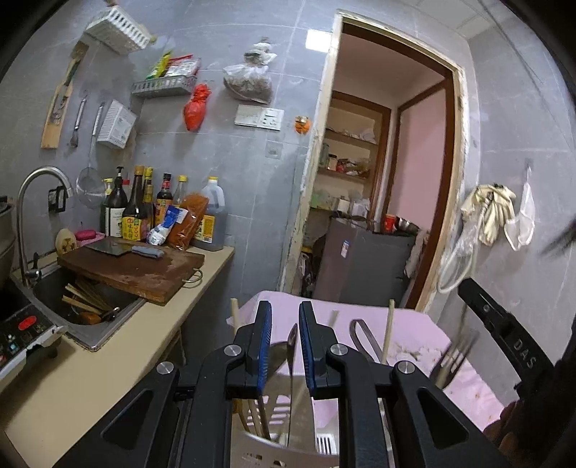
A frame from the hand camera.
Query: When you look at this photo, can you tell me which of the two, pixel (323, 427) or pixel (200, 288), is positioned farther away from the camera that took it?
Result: pixel (200, 288)
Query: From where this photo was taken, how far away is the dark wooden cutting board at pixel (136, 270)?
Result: 414 mm
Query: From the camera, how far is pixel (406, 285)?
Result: 1299 mm
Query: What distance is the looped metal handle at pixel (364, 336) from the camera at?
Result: 415 mm
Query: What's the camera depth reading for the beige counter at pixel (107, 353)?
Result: 213 mm
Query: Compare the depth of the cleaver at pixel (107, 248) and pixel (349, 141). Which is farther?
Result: pixel (349, 141)
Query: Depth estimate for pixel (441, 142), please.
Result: 1046 mm
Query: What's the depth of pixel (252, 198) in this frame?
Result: 780 mm
